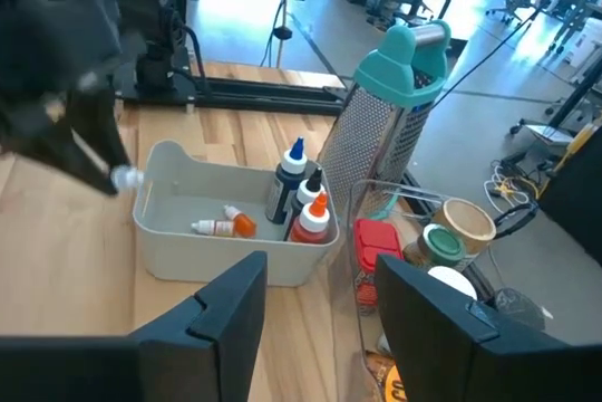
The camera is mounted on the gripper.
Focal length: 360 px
(1) To get the grey plastic tray @ (187,190) out of the picture by the longest sideways route, do I slide it right or left?
Solution: Right
(2) Pushing the grater from its right side in the image, would it travel toward the edge or the middle of the photo?
Solution: The middle
(3) A person stands in front of the camera, facing it. Which of their hands, right or left, is farther from the grater?
Solution: Right
